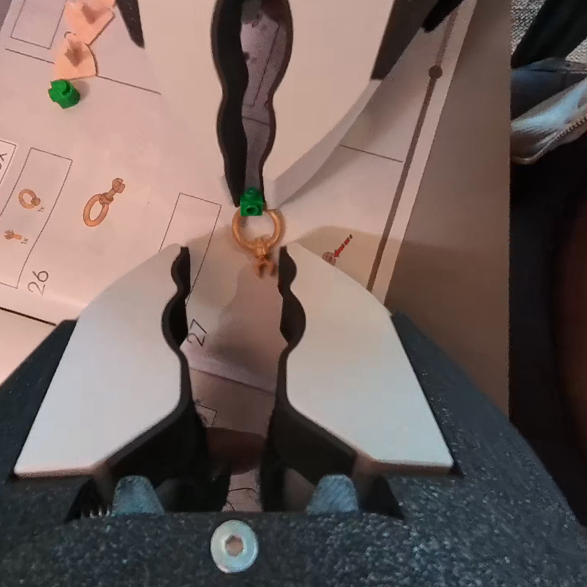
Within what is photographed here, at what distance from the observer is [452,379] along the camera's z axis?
0.084 m

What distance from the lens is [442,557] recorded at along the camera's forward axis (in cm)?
5.3

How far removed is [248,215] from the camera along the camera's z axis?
0.146 meters

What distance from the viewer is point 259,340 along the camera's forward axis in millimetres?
146

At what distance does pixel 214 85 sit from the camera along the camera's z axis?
0.339 feet

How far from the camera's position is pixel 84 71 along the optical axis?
140 millimetres

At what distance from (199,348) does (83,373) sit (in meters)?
0.070

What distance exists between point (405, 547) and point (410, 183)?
0.127m

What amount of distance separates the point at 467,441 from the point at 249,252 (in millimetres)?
96

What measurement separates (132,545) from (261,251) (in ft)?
0.353

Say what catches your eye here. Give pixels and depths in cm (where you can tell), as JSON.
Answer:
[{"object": "open instruction booklet", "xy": [121, 137], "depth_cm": 14.1}, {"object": "gold ring", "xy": [255, 230]}]

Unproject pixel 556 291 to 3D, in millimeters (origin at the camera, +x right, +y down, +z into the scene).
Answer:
(122, -2, 210)

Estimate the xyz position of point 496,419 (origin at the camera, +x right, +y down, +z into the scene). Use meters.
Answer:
(0.035, 0.022, 0.077)

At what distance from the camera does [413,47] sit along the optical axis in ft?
0.504

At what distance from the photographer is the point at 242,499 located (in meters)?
0.145
